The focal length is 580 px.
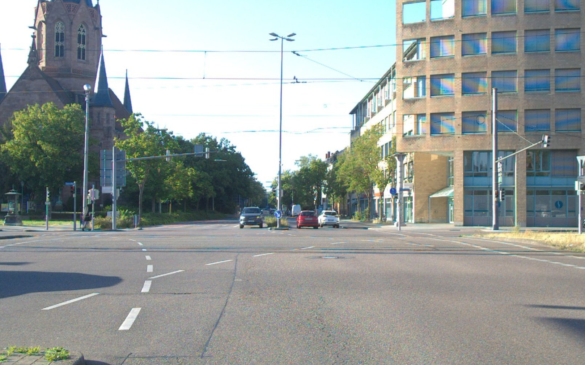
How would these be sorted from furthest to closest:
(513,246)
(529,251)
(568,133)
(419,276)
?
(568,133) → (513,246) → (529,251) → (419,276)

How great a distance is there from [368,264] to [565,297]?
18.3 ft

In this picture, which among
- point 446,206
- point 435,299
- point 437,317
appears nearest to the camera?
point 437,317

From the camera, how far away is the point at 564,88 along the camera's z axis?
2125 inches

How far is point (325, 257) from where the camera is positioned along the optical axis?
16.2 m

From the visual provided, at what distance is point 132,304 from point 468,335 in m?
4.89

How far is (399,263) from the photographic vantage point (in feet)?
47.8

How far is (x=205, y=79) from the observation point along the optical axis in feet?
65.2

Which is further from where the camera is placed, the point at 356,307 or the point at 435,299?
the point at 435,299

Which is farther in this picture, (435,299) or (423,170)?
(423,170)

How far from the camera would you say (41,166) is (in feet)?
238

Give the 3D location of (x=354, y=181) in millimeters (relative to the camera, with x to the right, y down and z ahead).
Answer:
(8039, -183, 76612)

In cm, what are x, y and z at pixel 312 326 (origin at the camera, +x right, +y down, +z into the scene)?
(24, 168, 710)

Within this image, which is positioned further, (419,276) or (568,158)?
(568,158)

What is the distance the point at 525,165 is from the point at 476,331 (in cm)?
5093

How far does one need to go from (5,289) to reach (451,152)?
52059 mm

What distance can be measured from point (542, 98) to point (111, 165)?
38578 mm

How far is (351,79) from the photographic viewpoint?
65.4ft

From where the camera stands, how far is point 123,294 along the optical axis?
9592mm

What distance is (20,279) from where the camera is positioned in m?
11.5

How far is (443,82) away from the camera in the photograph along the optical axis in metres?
56.2

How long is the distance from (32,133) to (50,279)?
67772mm

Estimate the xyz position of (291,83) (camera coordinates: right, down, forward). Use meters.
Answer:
(-0.03, -3.49, 21.72)
